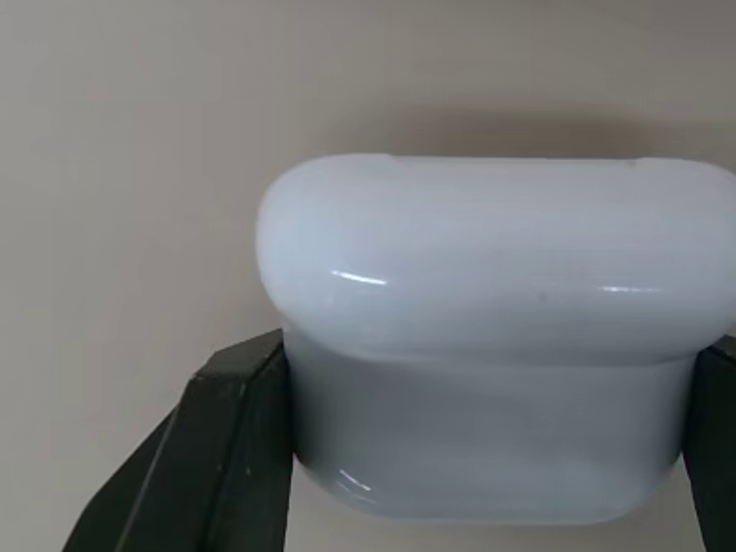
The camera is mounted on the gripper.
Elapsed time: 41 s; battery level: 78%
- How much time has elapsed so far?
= The elapsed time is 41 s.
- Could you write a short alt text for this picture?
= A glossy white rounded object sits between two dark gripper fingers against a plain beige-grey background.
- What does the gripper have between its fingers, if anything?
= A glossy white rounded object
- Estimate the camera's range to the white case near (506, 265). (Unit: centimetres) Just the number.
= 7.3
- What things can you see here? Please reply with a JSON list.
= ["glossy white rounded object", "two dark gripper fingers", "plain beige-grey surface"]
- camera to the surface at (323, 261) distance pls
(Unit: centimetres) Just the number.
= 7.5
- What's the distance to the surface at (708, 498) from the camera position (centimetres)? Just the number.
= 8.1
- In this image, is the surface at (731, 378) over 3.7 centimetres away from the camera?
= Yes.
